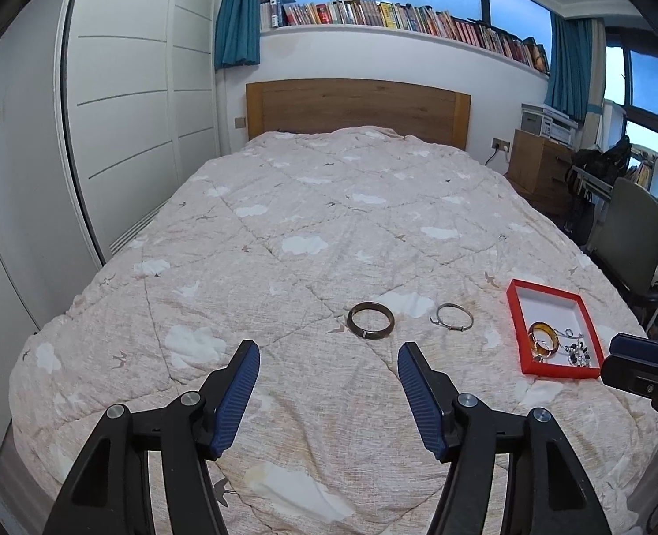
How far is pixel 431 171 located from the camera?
115.7 cm

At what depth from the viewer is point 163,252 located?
0.577 metres

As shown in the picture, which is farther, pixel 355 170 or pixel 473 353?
pixel 355 170

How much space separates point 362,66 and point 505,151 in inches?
50.02

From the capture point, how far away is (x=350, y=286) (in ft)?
1.618

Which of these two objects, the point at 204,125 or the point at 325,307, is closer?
the point at 325,307

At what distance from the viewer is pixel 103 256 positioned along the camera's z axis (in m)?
0.804

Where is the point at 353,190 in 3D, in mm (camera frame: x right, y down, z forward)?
(87, -269, 919)

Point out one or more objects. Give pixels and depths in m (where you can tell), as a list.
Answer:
- wooden cabinet (539, 161): 1.342 m
- dark brown bangle (371, 320)
- red tray (517, 324): 0.393 m
- quilt (323, 222): 0.702 m
- amber bangle (543, 339)
- chair (627, 236)

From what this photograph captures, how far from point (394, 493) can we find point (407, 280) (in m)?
0.379

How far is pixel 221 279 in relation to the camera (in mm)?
495

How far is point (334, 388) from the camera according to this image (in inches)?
13.04

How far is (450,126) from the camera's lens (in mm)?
1598

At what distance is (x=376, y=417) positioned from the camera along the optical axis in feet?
0.990

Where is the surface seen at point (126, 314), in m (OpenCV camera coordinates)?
(-0.382, 0.086, 0.403)

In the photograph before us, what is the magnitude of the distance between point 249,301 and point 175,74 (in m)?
1.475

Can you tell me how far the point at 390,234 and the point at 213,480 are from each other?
0.628m

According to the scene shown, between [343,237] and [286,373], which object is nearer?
[286,373]
